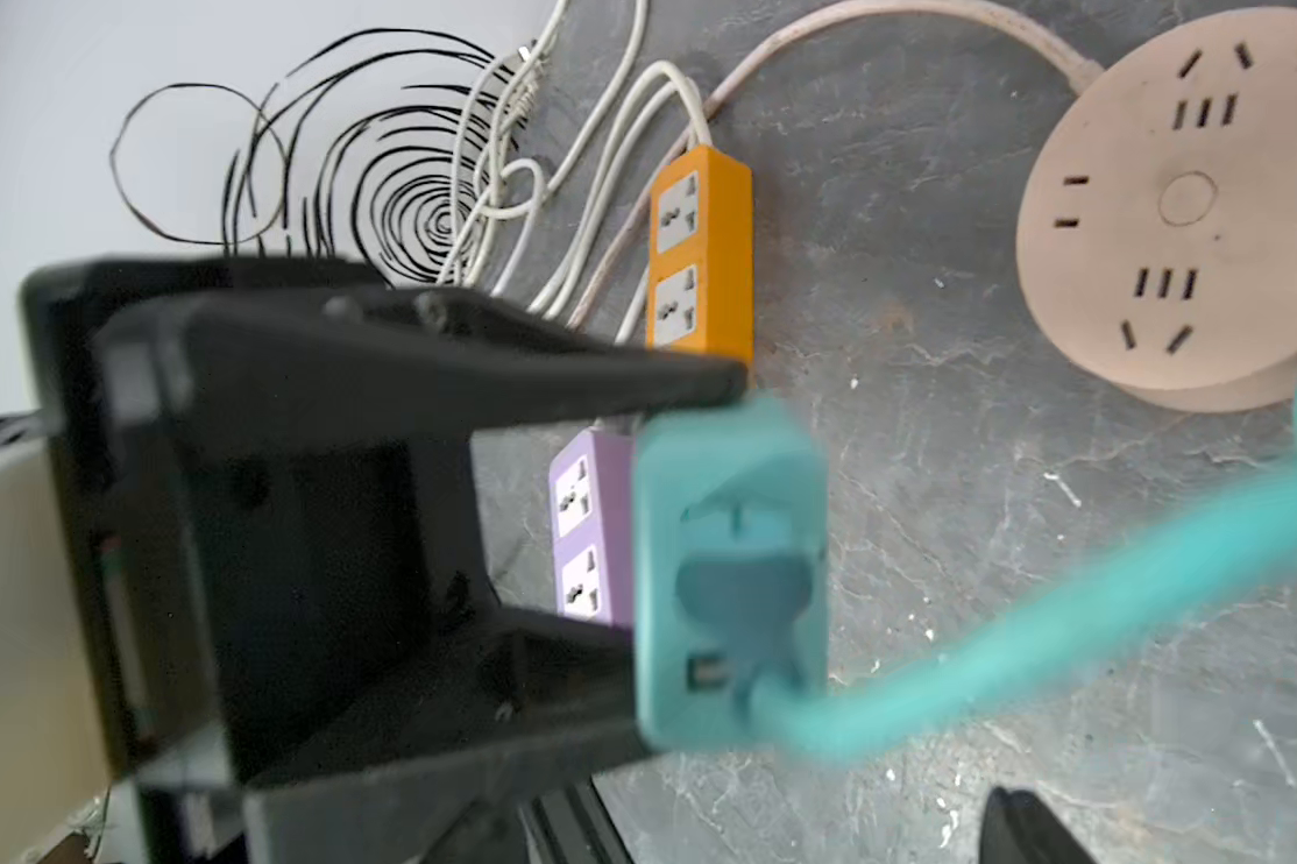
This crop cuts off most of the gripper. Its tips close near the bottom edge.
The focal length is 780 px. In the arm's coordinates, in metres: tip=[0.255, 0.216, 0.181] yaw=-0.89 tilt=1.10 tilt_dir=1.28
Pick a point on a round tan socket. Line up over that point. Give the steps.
Round tan socket: at (1228, 204)
Going straight down, the gripper lands at: (1231, 754)
Offset right in the picture ≈ 0.035 m
Offset up in the picture ≈ 0.126 m
Picture right, in the arm's axes = (cos(yaw), sin(yaw)) = (cos(-0.89), sin(-0.89)) = (0.629, -0.777)
Picture up, in the arm's axes = (-sin(yaw), cos(yaw)) = (0.777, 0.629)
Move = offset right · picture right + offset up · picture up = 0.035 · (0.629, -0.777) + 0.126 · (0.777, 0.629) = (0.120, 0.052) m
Goal = tip + move = (0.255, 0.216) + (0.120, 0.052) = (0.375, 0.268) m
Distance to move = √(0.120² + 0.052²) = 0.131 m
Already lined up (within 0.02 m)? 0.131 ≥ 0.02, so no
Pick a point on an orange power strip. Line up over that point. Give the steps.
Orange power strip: at (701, 259)
Going straight down, the gripper lands at: (1231, 754)
Offset right in the picture ≈ -0.183 m
Offset up in the picture ≈ 0.202 m
Picture right, in the arm's axes = (cos(yaw), sin(yaw)) = (cos(-0.89), sin(-0.89)) = (0.629, -0.777)
Picture up, in the arm's axes = (-sin(yaw), cos(yaw)) = (0.777, 0.629)
Move = offset right · picture right + offset up · picture up = -0.183 · (0.629, -0.777) + 0.202 · (0.777, 0.629) = (0.042, 0.269) m
Goal = tip + move = (0.255, 0.216) + (0.042, 0.269) = (0.297, 0.485) m
Distance to move = √(0.042² + 0.269²) = 0.272 m
Already lined up (within 0.02 m)? 0.272 ≥ 0.02, so no
